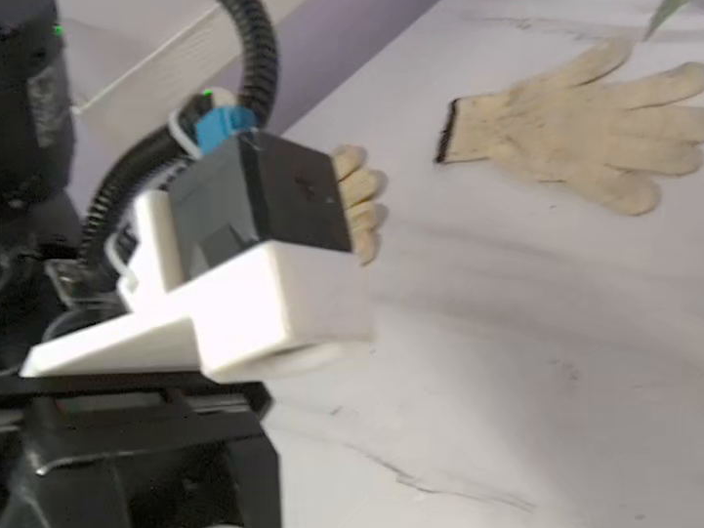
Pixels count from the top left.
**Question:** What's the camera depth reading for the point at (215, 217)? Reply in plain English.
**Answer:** 14 cm, roughly.

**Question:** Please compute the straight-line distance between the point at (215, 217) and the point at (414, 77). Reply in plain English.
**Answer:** Somewhere around 57 cm.

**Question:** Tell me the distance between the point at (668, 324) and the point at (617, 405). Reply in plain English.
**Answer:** Looks like 6 cm.

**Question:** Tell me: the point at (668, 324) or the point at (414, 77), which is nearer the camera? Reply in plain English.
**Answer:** I'd say the point at (668, 324).

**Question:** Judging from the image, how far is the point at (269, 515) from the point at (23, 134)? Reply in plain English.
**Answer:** About 12 cm apart.

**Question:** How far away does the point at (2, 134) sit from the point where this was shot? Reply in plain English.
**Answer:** I'd say 19 cm.

